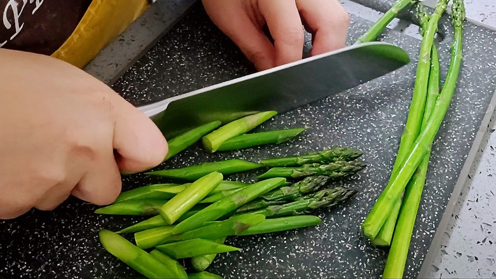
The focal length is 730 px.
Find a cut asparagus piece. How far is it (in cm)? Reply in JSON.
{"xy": [207, 169], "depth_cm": 47.6}
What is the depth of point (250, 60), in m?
0.546
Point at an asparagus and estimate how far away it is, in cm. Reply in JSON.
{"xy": [428, 110], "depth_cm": 51.4}
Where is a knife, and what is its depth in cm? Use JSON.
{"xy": [277, 88], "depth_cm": 50.4}
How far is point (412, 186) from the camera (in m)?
0.478
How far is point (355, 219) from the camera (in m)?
0.471
